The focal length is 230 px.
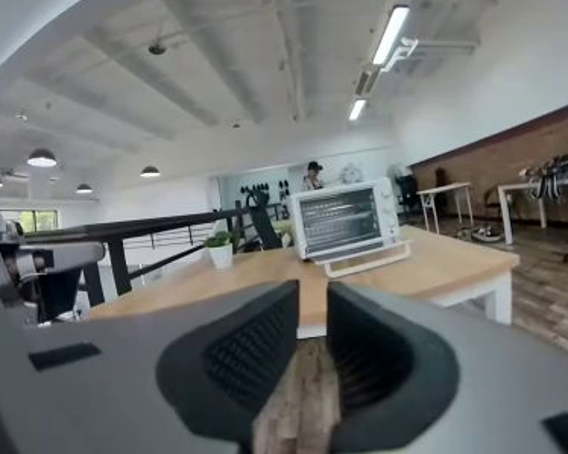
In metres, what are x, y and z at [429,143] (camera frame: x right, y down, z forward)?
(3.328, -1.788, 4.338)

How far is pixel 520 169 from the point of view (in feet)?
7.013

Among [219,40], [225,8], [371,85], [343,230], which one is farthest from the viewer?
[371,85]

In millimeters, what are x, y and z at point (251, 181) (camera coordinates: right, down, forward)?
(-937, -1258, 6364)

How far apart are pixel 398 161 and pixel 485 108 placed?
3.294 metres

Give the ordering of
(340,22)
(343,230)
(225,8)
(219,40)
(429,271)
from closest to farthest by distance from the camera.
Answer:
(429,271) < (343,230) < (225,8) < (340,22) < (219,40)

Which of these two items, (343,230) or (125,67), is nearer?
(343,230)

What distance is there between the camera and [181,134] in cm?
623.6

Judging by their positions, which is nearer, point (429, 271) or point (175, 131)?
point (429, 271)

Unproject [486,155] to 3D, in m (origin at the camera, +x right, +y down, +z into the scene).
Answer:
(3.276, -0.981, 2.728)

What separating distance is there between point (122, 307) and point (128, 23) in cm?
376.5

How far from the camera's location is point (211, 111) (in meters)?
5.577

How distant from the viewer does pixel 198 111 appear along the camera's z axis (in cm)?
527.5

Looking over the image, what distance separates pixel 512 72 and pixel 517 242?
7.335ft

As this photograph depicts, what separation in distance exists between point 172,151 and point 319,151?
14.318ft

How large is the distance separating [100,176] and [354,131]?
8.108m

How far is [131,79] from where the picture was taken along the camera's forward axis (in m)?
3.479

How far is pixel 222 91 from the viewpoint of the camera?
456.1 cm

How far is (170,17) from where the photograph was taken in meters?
2.126

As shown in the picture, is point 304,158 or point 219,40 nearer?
point 219,40

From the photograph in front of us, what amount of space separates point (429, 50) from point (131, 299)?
406.1 cm

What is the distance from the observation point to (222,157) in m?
6.186

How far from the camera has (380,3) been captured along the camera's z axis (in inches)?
76.61
